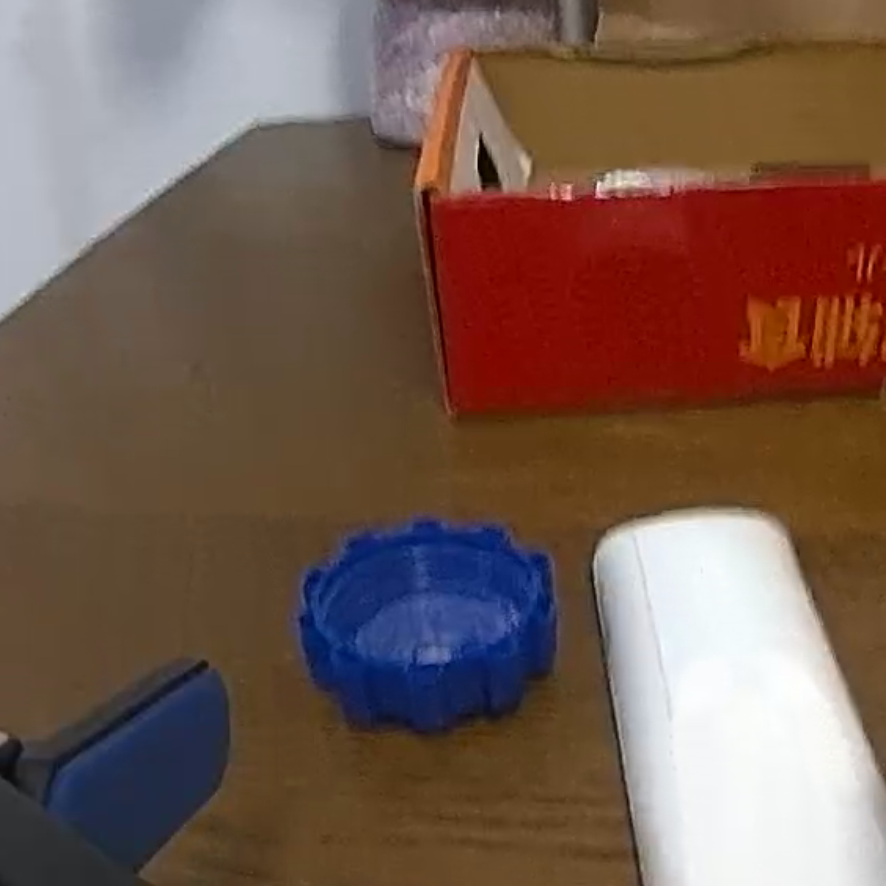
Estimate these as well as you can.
How must the white oblong plastic case at column 772, row 852 translate in the camera frame (left/right, up/down, forward/back) to arrive where the blue ridged cap at column 388, row 618 is? Answer in m. No need to be exact.
Answer: left by 0.07, then up by 0.03, then forward by 0.07
With fingers that open to 0.03 m, is the blue ridged cap at column 388, row 618 narrow enough for the gripper to close around it?
Answer: No
